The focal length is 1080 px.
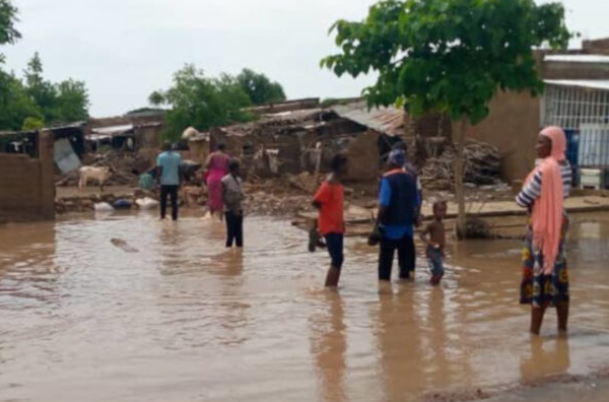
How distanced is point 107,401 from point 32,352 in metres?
1.88

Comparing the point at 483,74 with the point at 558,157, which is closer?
the point at 558,157

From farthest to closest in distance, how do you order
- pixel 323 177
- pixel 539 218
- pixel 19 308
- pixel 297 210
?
1. pixel 323 177
2. pixel 297 210
3. pixel 19 308
4. pixel 539 218

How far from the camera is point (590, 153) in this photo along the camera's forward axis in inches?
918

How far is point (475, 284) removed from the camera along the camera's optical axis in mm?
12022

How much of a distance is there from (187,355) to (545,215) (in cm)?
303

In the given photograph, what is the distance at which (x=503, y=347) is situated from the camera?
849 centimetres

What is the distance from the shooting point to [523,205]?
877 cm

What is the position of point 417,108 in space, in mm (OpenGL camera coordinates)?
(1639, 1345, -15584)

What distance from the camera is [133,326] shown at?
32.1ft

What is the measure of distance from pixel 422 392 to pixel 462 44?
864 cm

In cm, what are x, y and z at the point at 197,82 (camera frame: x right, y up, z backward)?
(-347, 384, -3496)

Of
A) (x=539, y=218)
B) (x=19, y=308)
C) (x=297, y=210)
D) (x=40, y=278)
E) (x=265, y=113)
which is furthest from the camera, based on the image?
(x=265, y=113)

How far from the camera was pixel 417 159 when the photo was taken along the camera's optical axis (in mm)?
28026

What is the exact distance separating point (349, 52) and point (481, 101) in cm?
197

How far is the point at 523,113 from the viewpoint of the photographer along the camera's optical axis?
25.8m

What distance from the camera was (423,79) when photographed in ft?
49.2

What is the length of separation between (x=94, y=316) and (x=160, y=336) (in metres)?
1.35

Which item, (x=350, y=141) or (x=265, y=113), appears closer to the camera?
(x=350, y=141)

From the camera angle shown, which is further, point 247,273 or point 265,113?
point 265,113

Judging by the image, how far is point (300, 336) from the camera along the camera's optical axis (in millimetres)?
9173

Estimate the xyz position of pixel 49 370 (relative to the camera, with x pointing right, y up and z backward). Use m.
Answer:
(-1.90, -1.26, -8.03)

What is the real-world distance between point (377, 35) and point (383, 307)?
5399 mm
